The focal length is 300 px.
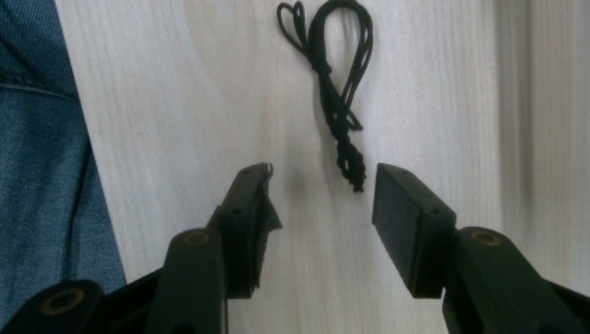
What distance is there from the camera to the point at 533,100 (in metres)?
0.117

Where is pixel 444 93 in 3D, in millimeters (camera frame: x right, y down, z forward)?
(58, -28, 117)

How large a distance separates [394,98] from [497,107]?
0.041 m

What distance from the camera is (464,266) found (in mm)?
62

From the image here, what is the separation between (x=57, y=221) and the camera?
6.74 inches

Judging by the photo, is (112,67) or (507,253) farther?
(112,67)

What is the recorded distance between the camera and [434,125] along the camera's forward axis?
0.119m

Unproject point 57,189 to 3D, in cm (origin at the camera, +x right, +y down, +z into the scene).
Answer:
(-13.9, 1.4, 17.7)

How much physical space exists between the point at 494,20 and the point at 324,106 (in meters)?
0.070

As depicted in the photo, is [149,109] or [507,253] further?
[149,109]

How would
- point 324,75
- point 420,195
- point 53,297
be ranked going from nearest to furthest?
point 53,297, point 420,195, point 324,75

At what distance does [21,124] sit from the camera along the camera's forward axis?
0.170 meters

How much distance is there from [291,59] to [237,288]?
8.3cm

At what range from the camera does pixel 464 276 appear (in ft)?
0.199

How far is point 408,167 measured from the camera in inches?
4.79

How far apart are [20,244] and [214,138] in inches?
5.33

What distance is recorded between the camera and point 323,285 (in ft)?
0.429

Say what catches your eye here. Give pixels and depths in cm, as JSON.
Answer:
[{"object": "bench", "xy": [445, 91], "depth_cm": 11.6}]
